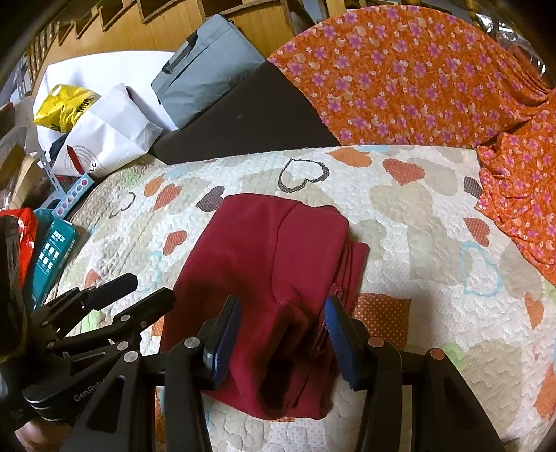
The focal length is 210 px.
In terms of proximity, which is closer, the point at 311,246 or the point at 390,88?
the point at 311,246

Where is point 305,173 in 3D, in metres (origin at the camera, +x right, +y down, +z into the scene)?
(0.051, -0.146, 0.407)

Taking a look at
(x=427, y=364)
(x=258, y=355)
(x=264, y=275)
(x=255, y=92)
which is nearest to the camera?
(x=427, y=364)

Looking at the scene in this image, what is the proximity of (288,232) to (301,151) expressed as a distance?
1.099 ft

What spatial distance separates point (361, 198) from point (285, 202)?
147mm

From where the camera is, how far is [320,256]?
20.7 cm

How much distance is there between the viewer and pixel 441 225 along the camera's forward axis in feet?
0.87

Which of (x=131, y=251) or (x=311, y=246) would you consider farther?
(x=131, y=251)

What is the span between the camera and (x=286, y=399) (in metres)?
0.14

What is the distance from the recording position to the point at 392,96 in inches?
13.74

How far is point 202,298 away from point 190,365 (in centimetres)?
14.7

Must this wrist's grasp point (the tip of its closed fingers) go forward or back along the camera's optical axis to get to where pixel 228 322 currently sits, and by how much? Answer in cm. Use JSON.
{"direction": "back", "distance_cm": 4.1}

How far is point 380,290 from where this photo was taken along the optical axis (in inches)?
9.18

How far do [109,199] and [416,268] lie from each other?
0.86 metres

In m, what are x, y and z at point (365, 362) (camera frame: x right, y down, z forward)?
(0.032, 0.043, 0.066)

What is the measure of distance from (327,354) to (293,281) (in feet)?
0.25

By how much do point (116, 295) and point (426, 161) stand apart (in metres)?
0.56

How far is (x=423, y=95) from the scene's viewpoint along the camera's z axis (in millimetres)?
315

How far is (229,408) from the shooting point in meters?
0.17

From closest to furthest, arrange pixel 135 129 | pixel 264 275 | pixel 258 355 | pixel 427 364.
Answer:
1. pixel 427 364
2. pixel 258 355
3. pixel 264 275
4. pixel 135 129

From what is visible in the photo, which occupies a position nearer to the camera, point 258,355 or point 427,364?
point 427,364

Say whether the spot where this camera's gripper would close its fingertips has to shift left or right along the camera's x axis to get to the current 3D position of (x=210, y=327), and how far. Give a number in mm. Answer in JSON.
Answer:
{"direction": "left", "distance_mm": 32}

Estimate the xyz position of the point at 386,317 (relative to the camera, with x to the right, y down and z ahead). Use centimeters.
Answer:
(11.9, 7.8, 21.0)

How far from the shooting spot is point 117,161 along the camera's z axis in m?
0.57

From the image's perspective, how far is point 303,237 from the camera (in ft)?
0.73

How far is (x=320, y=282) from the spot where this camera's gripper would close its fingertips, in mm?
72

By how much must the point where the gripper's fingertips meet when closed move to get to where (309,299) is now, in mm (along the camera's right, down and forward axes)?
(25, 10, 55)
